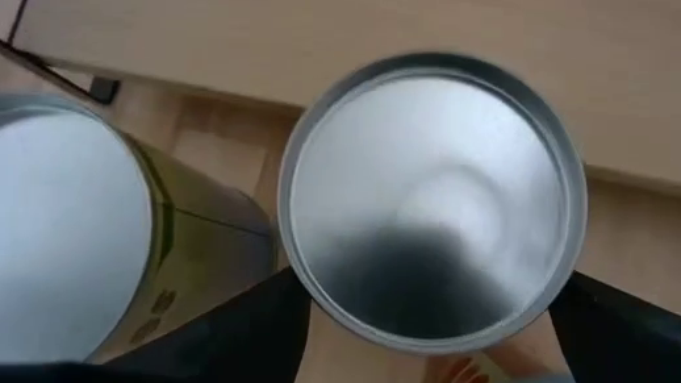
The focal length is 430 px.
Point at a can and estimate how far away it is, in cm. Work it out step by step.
Position in the image: (433, 219)
Endpoints: (279, 203), (587, 203)
Apparent size = 587 - 279 = 308 px
Physical size ≈ 6.4 cm
Depth = focal length × physical size / apparent size = 430 × 6.4 / 308 = 8.9 cm
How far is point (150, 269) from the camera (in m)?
0.091
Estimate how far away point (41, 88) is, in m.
0.194
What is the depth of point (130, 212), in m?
0.091
